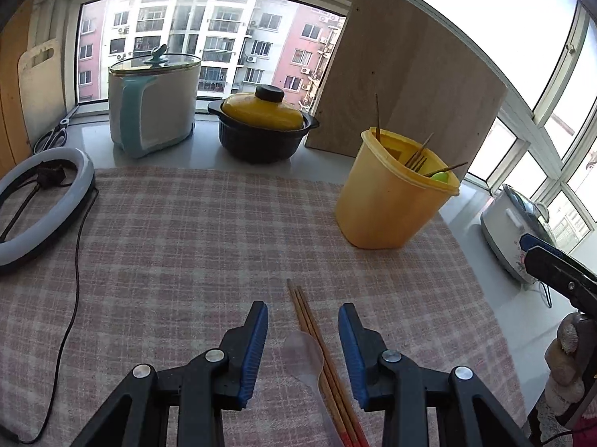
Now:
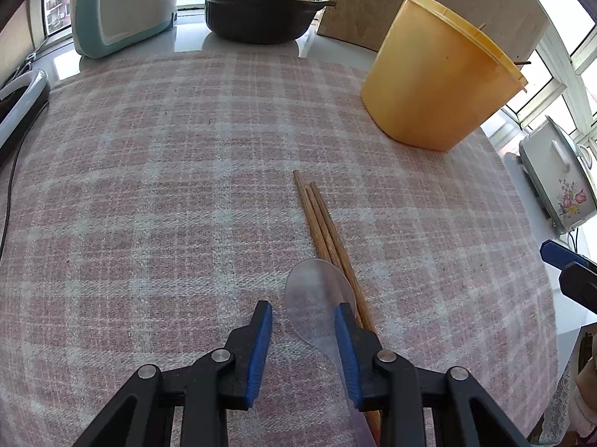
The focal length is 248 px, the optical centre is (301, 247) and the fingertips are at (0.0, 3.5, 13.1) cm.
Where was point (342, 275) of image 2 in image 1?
[316, 341]
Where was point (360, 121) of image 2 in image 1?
[333, 236]
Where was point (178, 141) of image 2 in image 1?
[213, 255]
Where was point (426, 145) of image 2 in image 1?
[382, 247]
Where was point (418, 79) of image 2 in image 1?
[370, 208]
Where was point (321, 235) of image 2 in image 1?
[304, 318]
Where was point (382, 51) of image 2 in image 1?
[348, 182]
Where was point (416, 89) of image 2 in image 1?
[370, 214]
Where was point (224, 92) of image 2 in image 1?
[240, 216]
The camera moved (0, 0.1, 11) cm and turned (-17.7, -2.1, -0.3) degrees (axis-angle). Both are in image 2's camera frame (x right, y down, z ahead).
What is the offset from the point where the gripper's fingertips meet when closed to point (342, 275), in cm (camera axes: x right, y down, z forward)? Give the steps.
Match in image 1: (316, 341)
Lens distortion: small
With the camera's turn undone = (316, 341) rotated by (17.7, 2.1, 0.3) degrees = (324, 260)
Shift in x = 324 − 342 = -18 px
Pixels from centre = 324 − 301 = 23 px
Depth = (focal length × move right − pixels from centre × move ahead) ÷ shift = (248 × 0 − 23 × 11) ÷ (-18) = (0 − 253) ÷ (-18) = -253 ÷ (-18) = 14.1 cm
Right of the camera = (x − centre x) × depth ÷ focal length = (342 − 301) × 14.1 ÷ 248 = 2.3 cm
Down from the camera = (y − centre y) × depth ÷ focal length = (275 − 247) × 14.1 ÷ 248 = 1.6 cm
Offset = (right, down, depth) − fingertips = (2.3, 1.6, 14.1) − (0.0, 3.5, 13.1) = (2.3, -1.9, 1.0) cm
Between the fingers? maybe
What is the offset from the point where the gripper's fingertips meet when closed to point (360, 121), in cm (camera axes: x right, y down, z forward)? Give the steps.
Match in image 1: (333, 236)
Lens distortion: too large to triangulate
Estimated depth ≈ 21.2 cm
Right of the camera ≈ 5.7 cm
Down from the camera ≈ -12.1 cm
Offset = (right, down, depth) − fingertips = (5.7, -12.1, 21.2) − (0.0, 3.5, 13.1) = (5.7, -15.6, 8.1) cm
Between the fingers? no
